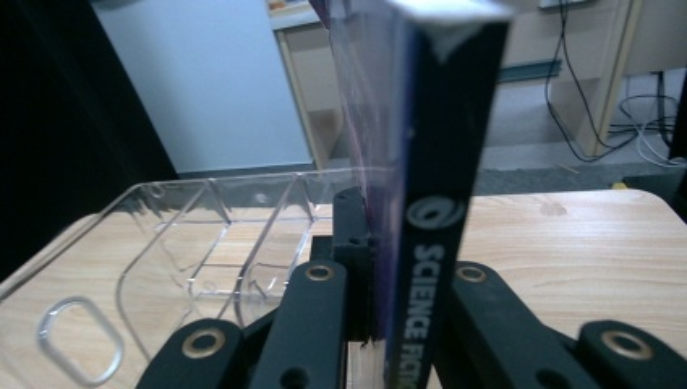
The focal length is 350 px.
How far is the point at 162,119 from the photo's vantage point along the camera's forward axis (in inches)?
65.89

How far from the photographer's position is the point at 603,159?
55.29 inches

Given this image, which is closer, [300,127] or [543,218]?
[543,218]

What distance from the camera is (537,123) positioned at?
1.72 m

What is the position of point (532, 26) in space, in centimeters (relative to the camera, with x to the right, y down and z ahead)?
(65.2, -57.8, 119.5)

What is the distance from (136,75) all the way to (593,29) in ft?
5.90

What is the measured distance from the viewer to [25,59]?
1.26 metres

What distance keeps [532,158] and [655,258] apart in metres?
1.33

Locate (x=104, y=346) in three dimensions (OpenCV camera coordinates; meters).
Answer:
(-0.193, 0.123, 0.284)

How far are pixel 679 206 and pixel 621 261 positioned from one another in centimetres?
108.1

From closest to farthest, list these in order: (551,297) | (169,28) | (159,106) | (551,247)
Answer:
(551,297), (551,247), (169,28), (159,106)

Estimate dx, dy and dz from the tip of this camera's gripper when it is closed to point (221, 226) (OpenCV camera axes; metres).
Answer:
(-0.117, 0.019, 0.201)

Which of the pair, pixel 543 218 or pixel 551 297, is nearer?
pixel 551 297

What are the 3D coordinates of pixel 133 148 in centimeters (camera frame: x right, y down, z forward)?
(-92.7, -21.0, 155.6)

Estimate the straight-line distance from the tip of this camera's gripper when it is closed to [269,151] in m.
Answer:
1.66

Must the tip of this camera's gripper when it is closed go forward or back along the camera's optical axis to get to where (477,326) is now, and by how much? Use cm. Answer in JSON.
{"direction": "back", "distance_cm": 5.2}

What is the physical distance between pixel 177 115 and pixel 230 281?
1505 mm

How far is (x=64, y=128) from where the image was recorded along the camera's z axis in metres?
1.41

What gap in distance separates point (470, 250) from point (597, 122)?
1.36 metres

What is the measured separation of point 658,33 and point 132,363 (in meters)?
1.64

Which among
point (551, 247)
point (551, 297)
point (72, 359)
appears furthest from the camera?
point (551, 247)

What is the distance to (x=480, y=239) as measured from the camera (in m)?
0.37

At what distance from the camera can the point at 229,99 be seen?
5.154 feet

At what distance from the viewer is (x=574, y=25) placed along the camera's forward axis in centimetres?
116.9

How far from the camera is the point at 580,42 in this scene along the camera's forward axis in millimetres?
1198

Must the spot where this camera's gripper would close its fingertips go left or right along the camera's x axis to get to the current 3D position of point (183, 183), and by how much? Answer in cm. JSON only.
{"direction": "left", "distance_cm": 14.3}

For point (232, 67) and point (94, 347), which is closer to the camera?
point (94, 347)
